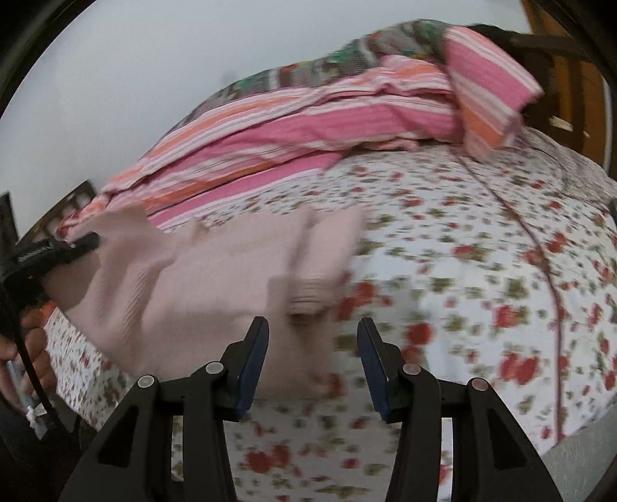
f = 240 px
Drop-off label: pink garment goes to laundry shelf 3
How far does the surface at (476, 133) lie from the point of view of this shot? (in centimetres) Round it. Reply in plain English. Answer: Roughly 31 cm.
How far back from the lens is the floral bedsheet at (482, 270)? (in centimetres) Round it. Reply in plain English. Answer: Close to 16 cm.
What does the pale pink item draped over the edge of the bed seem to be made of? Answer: It seems to be made of soft fabric.
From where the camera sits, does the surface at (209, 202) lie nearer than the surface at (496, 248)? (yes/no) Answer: no
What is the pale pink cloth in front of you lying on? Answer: The floral bed cover
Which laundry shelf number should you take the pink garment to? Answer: You should take it to laundry shelf 3.
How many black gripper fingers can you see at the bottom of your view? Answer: There are two black gripper fingers.
